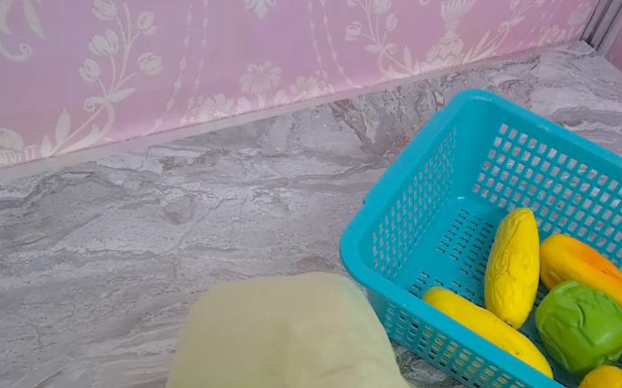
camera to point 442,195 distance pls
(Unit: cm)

approximately 49.3cm

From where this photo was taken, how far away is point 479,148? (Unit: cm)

approximately 49.8cm

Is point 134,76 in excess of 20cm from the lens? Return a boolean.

true

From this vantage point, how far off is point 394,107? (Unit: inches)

approximately 25.0in

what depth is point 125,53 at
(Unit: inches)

approximately 20.6in

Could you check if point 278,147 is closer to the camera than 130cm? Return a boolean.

true

